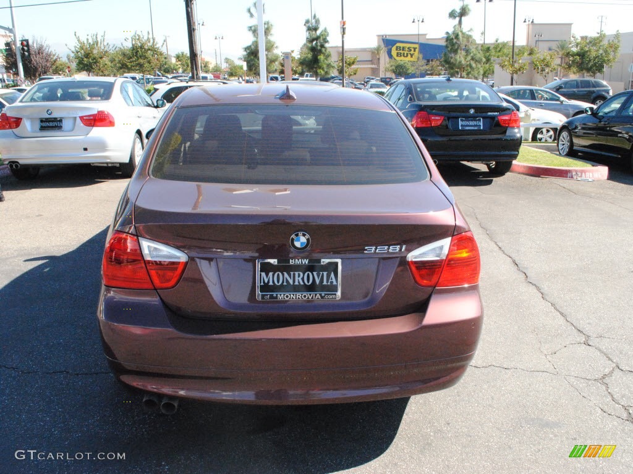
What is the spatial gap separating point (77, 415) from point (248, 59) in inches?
2595

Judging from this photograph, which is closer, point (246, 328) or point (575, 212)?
point (246, 328)

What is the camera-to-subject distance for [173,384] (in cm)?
243

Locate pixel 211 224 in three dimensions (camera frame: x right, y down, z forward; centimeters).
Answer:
(-43, -5, 234)

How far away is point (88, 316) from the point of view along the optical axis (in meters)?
4.17

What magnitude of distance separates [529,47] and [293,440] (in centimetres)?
7062

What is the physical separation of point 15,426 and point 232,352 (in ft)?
4.46

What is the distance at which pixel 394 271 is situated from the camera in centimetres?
245

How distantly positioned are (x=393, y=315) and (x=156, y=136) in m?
1.67

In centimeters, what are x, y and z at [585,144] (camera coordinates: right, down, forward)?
(534, -183, 1134)

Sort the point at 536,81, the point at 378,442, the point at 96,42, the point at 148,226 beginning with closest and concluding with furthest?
the point at 148,226 → the point at 378,442 → the point at 96,42 → the point at 536,81

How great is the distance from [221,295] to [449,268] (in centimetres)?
100

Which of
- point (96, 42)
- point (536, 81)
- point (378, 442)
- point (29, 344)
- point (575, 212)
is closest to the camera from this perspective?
point (378, 442)

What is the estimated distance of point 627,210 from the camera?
758 centimetres

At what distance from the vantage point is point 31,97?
30.8 feet

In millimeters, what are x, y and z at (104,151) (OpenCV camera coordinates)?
(-3244, -1312, 8758)

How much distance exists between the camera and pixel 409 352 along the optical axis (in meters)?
2.45

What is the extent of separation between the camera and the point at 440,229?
8.12 feet

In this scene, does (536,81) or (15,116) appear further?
(536,81)

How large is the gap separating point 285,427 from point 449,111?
21.9 feet

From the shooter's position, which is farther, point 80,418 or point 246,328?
point 80,418

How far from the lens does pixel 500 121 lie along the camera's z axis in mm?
8680

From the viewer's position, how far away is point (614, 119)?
10.4 m
